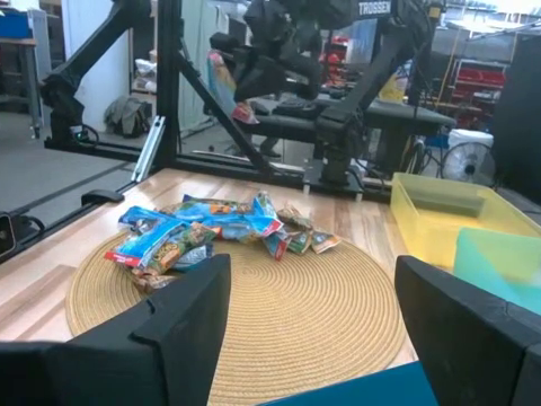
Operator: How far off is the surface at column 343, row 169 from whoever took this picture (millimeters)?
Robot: 718 mm.
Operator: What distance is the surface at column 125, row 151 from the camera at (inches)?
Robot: 26.5 in.
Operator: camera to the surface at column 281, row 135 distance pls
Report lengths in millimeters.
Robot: 902 mm.
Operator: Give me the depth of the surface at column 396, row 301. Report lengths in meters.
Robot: 0.421 m.
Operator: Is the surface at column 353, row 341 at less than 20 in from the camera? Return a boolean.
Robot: True
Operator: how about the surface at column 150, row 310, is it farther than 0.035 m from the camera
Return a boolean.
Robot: True
